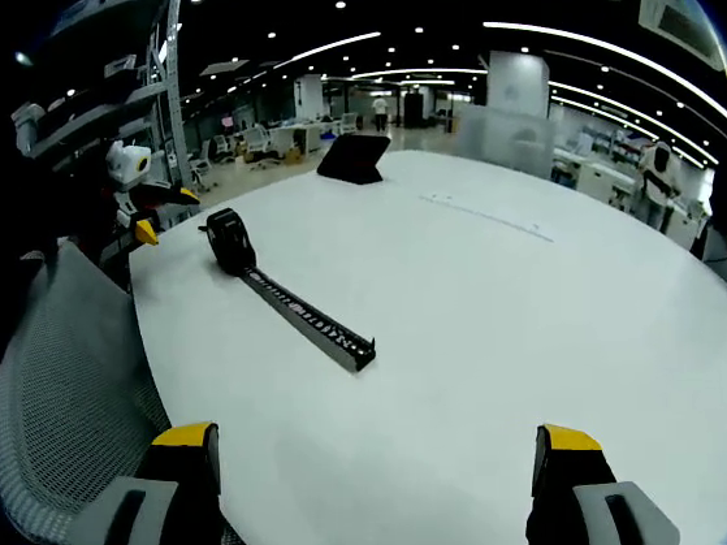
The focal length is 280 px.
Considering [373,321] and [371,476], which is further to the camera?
[373,321]

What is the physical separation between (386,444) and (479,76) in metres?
6.724

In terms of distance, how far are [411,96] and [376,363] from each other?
6.492 meters

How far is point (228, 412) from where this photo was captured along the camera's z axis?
183 mm

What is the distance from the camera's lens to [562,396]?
0.171m

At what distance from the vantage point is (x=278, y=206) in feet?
1.766

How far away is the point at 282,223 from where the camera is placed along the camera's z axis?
0.460 meters

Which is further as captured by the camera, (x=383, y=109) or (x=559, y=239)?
(x=383, y=109)

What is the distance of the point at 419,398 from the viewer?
191mm

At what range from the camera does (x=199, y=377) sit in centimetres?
21.0

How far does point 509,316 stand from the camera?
254 millimetres

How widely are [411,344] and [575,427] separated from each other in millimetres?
166

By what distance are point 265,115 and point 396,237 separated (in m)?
6.663

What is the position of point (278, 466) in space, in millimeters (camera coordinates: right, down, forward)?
(-61, 132, 149)

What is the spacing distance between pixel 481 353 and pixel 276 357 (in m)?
0.184

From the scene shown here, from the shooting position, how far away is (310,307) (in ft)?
0.899

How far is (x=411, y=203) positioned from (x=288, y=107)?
21.801 ft

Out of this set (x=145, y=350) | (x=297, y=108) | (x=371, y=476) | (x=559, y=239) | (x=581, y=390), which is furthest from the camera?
(x=297, y=108)

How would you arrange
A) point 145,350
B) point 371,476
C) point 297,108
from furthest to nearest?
point 297,108, point 145,350, point 371,476

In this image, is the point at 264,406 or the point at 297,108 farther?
the point at 297,108

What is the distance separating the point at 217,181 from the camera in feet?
11.636

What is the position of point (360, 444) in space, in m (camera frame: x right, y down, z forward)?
(-0.003, 0.118, 0.164)

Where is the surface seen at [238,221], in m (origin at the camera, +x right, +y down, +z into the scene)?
(-0.178, -0.074, 0.360)
